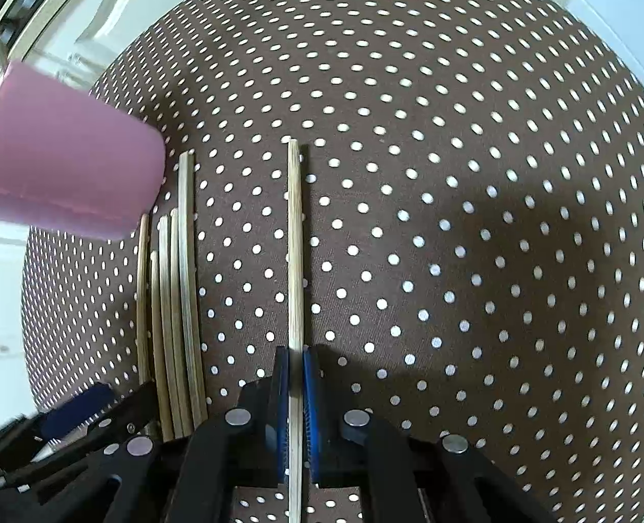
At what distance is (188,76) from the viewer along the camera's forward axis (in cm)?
15.4

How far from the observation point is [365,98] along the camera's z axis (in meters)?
0.118

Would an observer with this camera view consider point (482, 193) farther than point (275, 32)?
No

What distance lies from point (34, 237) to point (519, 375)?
1.207 feet

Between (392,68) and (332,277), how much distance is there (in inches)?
3.68

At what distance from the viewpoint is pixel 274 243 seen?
124 millimetres

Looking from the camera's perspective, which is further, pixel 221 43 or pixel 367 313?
pixel 221 43

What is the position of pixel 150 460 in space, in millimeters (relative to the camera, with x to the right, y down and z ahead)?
(-39, 47, 55)

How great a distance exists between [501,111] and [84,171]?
6.93 inches

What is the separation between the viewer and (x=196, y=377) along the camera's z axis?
0.127 meters

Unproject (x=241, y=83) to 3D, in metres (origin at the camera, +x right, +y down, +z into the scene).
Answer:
(-0.039, -0.092, 0.140)

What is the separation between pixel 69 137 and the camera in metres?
0.094

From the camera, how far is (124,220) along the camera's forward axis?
0.141 meters

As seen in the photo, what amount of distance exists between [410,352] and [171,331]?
0.347 ft

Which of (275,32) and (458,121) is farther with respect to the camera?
(275,32)

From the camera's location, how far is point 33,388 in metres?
0.193

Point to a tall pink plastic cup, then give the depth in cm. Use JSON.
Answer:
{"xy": [64, 170], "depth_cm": 9.6}

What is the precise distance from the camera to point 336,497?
4.10 inches

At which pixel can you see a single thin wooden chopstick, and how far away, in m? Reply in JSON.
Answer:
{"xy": [294, 252], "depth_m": 0.118}
